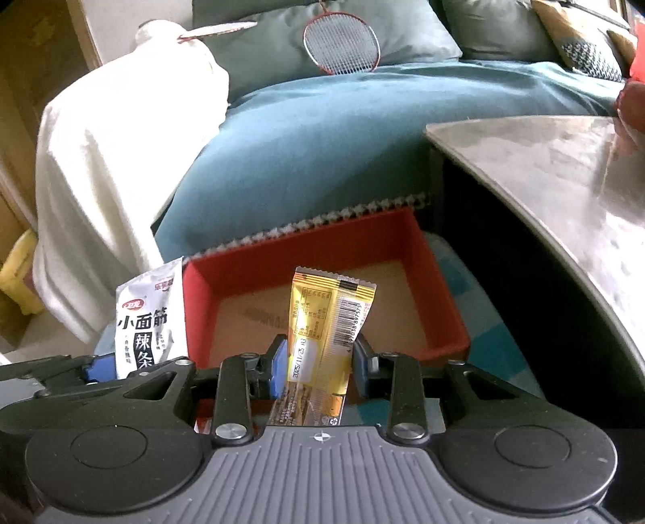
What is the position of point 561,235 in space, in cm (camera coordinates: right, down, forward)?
(16.1, -2.5, 15.5)

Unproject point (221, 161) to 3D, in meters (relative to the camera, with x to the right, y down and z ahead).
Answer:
(-0.130, -0.142, 0.351)

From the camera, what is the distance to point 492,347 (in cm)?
25.9

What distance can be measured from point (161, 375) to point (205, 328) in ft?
0.972

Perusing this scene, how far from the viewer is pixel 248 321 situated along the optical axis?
0.359 m

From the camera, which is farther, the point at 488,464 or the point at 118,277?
the point at 118,277

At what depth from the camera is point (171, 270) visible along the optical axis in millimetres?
205

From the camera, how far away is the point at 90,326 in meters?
0.446

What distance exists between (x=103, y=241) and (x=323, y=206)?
290mm

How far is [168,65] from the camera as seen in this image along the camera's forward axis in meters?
0.401

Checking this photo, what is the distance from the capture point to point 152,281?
20.3 cm

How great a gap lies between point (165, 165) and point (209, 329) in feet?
0.792

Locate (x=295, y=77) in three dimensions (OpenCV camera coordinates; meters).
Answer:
(-0.075, -0.518, 0.675)

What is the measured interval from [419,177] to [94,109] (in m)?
0.425

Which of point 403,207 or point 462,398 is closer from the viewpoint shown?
point 462,398

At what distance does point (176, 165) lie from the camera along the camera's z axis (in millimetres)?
395

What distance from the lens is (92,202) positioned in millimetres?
286

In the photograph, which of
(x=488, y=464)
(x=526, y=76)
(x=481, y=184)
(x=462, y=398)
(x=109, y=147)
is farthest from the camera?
(x=526, y=76)

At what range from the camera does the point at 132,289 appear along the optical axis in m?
0.202

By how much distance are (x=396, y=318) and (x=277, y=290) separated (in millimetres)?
158

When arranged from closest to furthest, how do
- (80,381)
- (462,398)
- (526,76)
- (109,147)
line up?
1. (462,398)
2. (80,381)
3. (109,147)
4. (526,76)

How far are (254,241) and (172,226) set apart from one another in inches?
4.31

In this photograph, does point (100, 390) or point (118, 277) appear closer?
point (100, 390)
